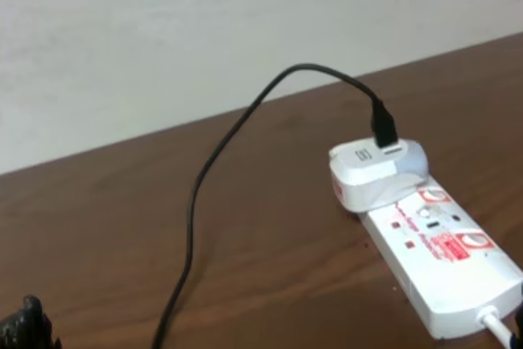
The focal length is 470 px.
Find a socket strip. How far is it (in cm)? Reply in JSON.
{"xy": [458, 275], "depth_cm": 27.5}
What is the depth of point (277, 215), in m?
0.409
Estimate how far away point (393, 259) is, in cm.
31.3
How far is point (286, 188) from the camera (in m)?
0.442
